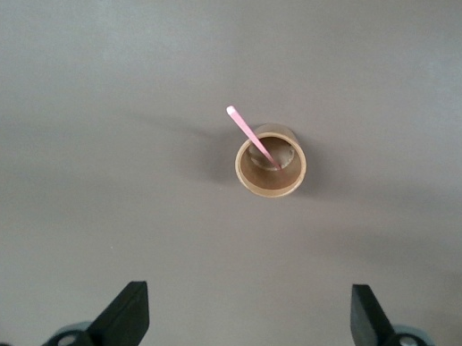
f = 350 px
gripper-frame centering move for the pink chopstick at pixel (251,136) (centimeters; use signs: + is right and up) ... [-1.4, 6.6]
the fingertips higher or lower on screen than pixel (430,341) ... higher
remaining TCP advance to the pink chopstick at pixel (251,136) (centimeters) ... 22.9
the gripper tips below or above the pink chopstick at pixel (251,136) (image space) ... below
